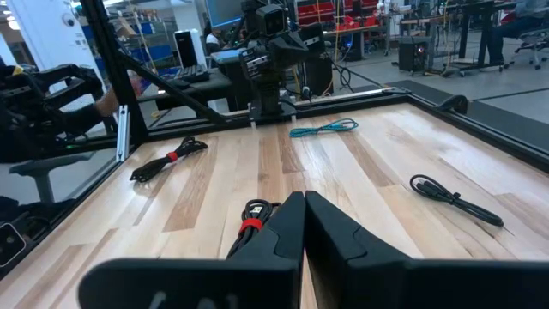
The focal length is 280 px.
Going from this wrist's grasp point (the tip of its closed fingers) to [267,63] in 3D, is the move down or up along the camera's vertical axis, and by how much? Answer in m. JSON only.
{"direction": "up", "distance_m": 0.199}

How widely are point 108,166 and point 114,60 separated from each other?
253 millimetres

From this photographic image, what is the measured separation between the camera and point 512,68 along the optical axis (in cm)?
402.7

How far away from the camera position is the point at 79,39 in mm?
3190

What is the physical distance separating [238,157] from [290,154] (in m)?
0.11

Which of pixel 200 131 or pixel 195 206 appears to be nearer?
pixel 195 206

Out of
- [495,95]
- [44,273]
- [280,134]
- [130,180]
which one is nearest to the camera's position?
[44,273]

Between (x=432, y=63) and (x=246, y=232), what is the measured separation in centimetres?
521.0

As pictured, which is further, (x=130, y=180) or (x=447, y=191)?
(x=130, y=180)

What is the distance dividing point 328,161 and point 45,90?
2.364 ft

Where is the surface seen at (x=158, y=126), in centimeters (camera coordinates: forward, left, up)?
(77.9, 33.7, 7.9)

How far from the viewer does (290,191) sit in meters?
0.43

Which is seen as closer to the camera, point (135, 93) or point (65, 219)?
point (65, 219)

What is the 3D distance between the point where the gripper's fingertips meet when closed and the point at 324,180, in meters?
0.35

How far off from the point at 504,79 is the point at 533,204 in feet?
14.49

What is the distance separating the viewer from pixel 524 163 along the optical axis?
1.355 feet

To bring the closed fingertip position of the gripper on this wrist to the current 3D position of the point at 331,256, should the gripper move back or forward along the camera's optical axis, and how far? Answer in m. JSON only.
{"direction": "back", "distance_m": 0.042}

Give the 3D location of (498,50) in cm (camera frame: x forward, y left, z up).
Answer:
(403.8, -326.4, 154.1)

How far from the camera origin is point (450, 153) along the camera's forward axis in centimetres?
47.1

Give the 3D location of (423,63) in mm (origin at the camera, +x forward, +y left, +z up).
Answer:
(4591, -2437, 1530)

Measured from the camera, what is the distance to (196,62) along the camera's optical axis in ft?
5.85

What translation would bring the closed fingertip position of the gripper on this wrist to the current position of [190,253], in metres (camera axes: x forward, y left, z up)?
(0.233, 0.119, -0.104)

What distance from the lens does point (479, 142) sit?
0.49m

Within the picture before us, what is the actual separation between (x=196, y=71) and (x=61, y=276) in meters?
1.04

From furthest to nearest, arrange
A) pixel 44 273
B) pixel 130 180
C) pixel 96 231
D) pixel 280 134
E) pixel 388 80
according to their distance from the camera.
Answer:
pixel 388 80 → pixel 280 134 → pixel 130 180 → pixel 96 231 → pixel 44 273

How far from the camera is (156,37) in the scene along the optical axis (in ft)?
15.40

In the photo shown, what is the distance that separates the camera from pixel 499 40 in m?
3.99
